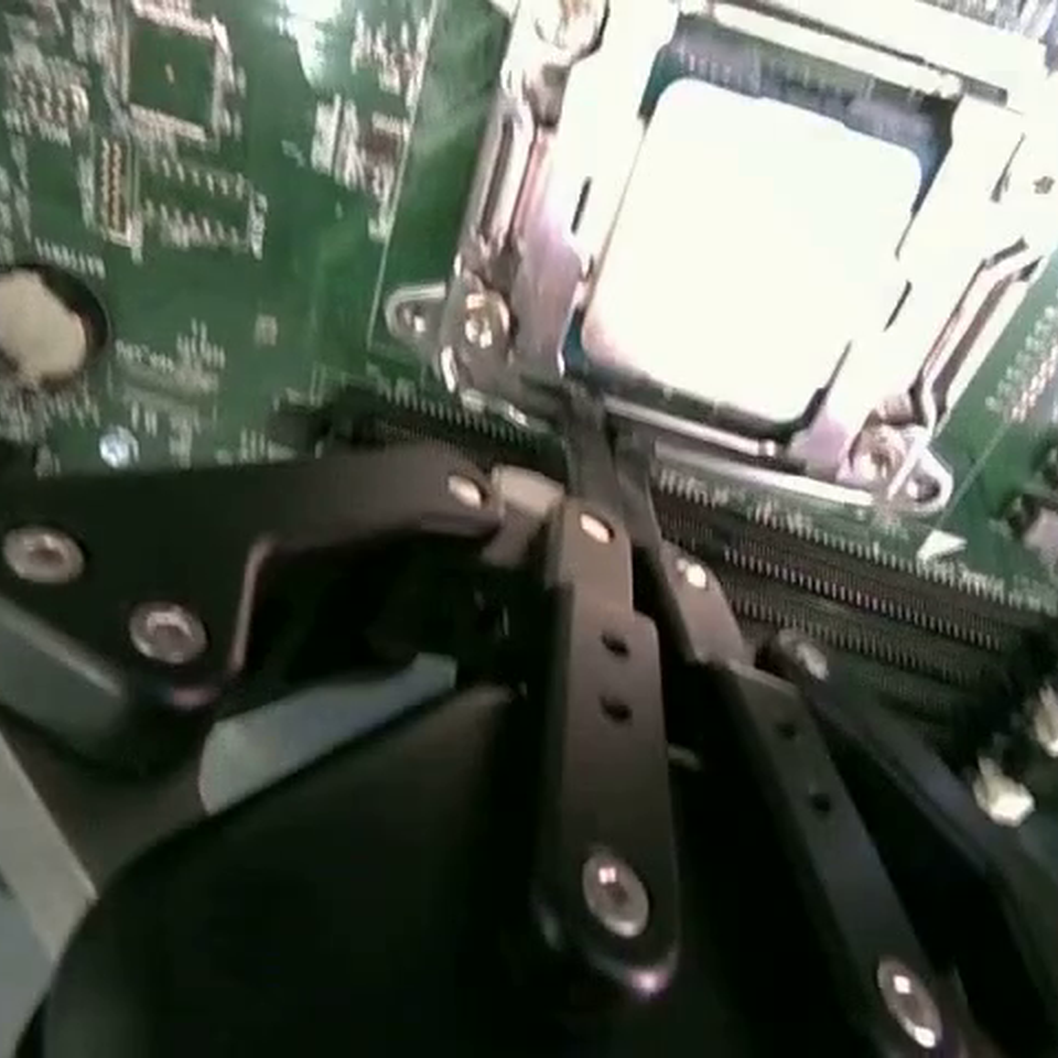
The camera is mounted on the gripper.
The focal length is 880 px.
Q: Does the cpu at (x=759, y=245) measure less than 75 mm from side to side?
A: Yes
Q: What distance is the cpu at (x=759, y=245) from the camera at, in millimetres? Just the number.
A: 128
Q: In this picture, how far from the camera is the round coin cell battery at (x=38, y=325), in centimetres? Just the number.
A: 15.6
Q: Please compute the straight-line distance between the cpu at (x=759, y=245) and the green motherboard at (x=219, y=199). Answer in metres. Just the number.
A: 0.088
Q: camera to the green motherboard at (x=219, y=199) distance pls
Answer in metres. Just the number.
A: 0.145
